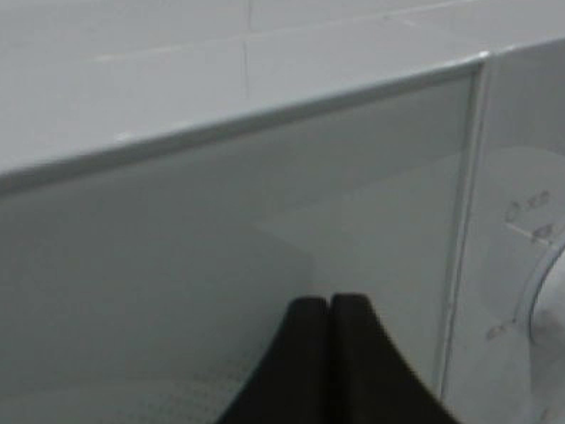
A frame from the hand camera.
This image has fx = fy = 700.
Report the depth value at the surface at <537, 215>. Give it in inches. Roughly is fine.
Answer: 6 in.
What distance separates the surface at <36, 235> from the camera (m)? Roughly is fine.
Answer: 0.09 m.
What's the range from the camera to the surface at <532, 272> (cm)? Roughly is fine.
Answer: 16 cm.
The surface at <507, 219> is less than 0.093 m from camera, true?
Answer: No.
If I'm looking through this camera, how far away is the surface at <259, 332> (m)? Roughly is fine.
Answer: 0.12 m.
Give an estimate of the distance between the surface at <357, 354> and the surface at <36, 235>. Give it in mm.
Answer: 44 mm.
